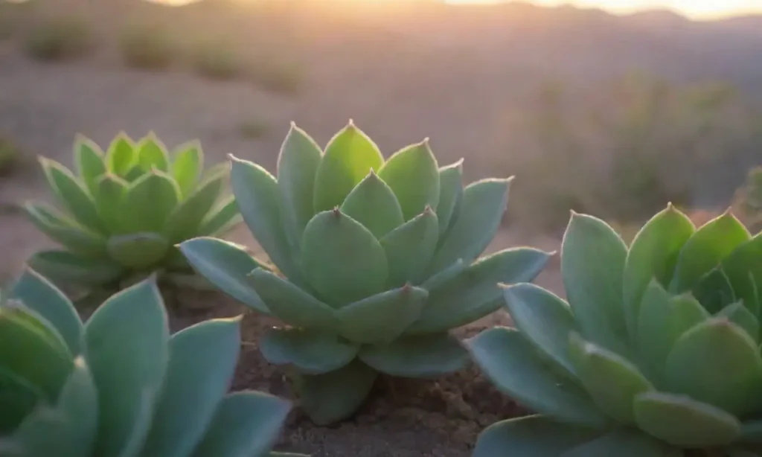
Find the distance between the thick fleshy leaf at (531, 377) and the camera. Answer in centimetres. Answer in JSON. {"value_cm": 35.7}
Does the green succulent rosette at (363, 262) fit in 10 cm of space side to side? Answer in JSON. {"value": false}
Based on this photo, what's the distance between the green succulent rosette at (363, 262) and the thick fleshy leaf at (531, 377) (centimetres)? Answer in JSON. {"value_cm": 7.8}
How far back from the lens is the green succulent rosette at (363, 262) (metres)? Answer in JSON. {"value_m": 0.375}
